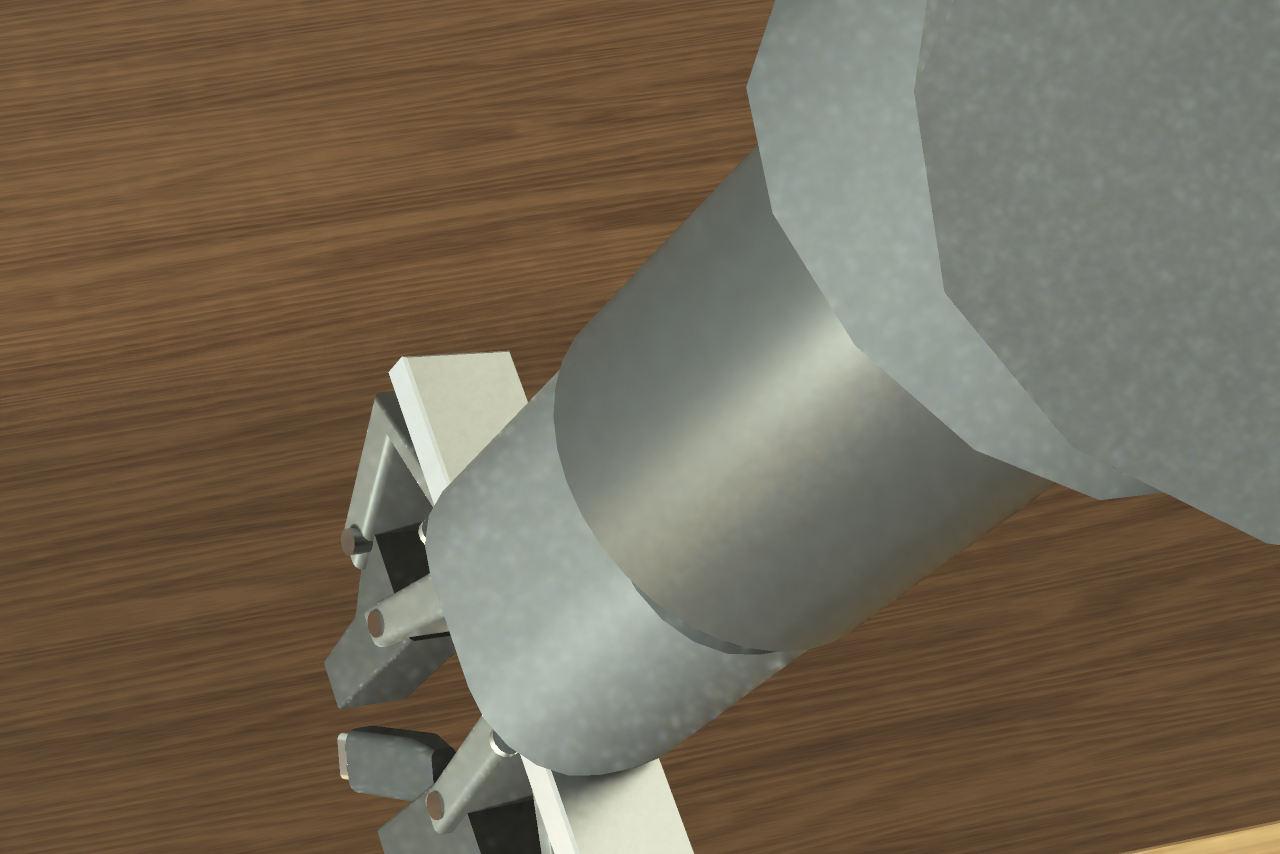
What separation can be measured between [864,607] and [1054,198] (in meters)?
0.110

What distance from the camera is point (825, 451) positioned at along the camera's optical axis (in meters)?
0.259

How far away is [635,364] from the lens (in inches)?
10.93

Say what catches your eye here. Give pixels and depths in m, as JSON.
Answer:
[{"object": "plug", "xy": [392, 761], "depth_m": 0.377}]

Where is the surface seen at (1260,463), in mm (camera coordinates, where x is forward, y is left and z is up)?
(204, -56, -3)

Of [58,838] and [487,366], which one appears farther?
[58,838]

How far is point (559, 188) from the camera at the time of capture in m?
2.031

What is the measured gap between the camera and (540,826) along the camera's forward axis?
1.095 ft

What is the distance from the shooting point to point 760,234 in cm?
25.7

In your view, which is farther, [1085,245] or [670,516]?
[670,516]

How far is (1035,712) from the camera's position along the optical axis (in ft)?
5.367

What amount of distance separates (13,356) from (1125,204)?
1788mm

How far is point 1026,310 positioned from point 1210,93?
0.091ft

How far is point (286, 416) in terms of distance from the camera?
1.835 meters

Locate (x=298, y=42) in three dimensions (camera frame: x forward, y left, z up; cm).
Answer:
(217.6, 33.1, 37.3)

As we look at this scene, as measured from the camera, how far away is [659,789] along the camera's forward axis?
338 mm

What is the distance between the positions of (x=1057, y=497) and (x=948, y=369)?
1577 millimetres

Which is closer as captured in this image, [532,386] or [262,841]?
[262,841]
